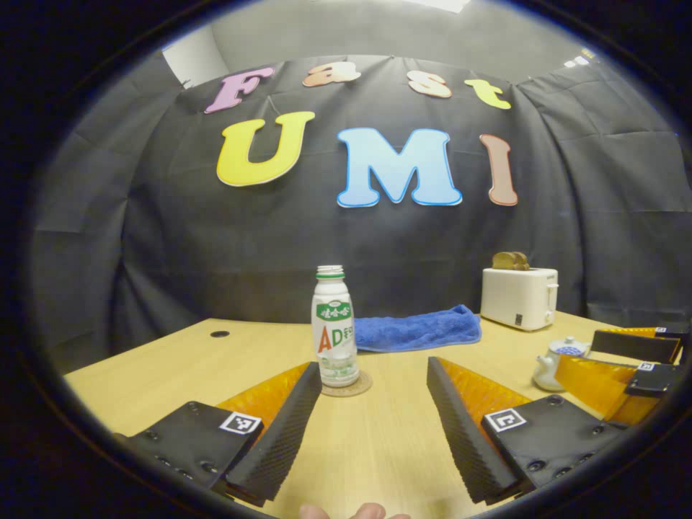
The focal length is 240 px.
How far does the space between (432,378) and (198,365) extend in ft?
1.48

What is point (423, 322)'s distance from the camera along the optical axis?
1.649 ft

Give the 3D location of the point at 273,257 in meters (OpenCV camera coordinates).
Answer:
(-0.215, -0.007, 0.660)

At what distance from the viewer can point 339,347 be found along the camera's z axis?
0.986 ft

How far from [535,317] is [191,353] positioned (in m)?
0.82

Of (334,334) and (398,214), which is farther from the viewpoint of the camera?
(398,214)

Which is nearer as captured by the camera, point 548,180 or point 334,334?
point 334,334

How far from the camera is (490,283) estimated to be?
22.45 inches

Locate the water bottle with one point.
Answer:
(334, 330)

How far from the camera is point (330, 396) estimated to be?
0.936ft

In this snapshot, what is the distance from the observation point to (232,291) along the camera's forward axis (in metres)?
0.67

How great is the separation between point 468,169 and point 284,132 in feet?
2.08

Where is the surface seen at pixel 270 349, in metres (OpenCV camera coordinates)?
(-0.178, 0.234, 0.475)

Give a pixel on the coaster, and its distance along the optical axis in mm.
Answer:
[355, 388], 304 mm

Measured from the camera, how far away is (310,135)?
2.130 ft

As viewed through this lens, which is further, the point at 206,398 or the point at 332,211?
the point at 332,211

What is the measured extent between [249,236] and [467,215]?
2.239 ft

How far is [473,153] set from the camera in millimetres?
638

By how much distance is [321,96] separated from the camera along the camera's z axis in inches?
25.42
